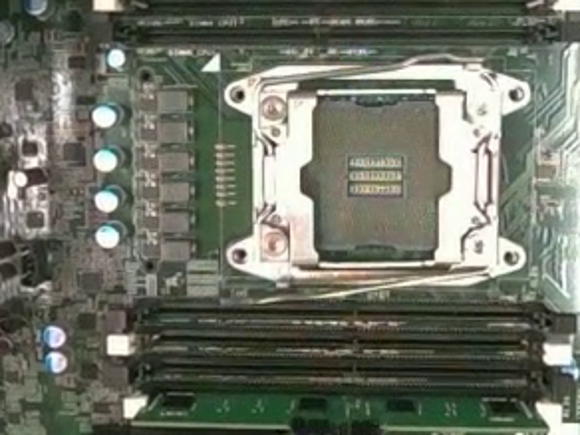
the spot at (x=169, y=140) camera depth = 271 millimeters
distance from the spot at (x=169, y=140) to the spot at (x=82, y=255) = 53 millimeters
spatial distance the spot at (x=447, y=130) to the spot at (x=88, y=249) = 133 millimeters
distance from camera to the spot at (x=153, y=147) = 274 millimeters
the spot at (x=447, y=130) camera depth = 264 millimeters
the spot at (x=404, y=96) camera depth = 264 millimeters
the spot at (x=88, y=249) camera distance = 282 millimeters
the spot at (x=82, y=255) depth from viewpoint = 282 millimeters
